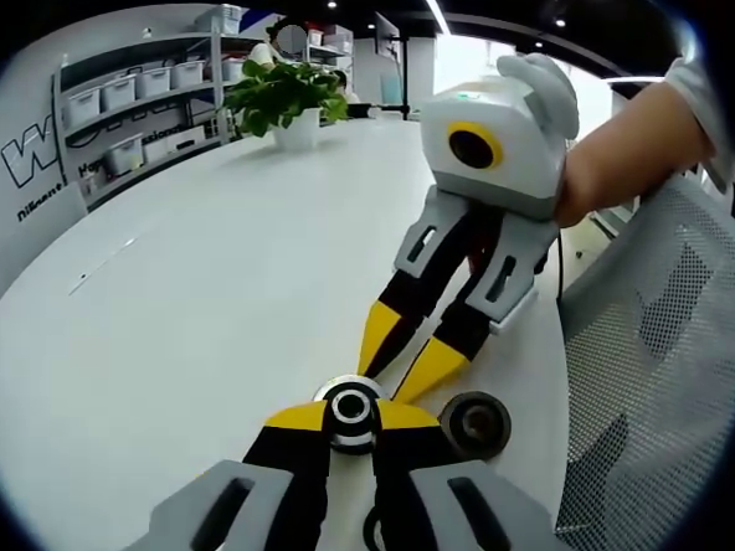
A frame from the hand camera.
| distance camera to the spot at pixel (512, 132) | 0.086m |
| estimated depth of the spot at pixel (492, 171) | 0.109m |
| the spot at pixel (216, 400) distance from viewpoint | 0.133m |
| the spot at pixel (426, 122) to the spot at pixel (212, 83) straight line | 2.488m |
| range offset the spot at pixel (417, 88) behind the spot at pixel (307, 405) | 4.103m |
